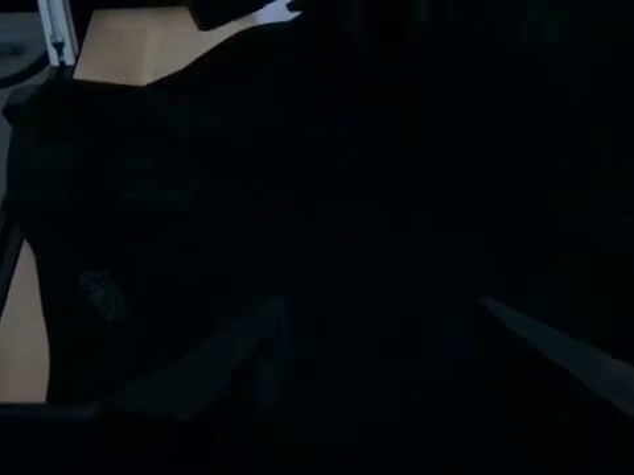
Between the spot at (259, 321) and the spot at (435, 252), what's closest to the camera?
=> the spot at (259, 321)
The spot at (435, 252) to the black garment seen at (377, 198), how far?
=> 48 millimetres
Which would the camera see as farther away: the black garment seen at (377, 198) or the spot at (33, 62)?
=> the spot at (33, 62)
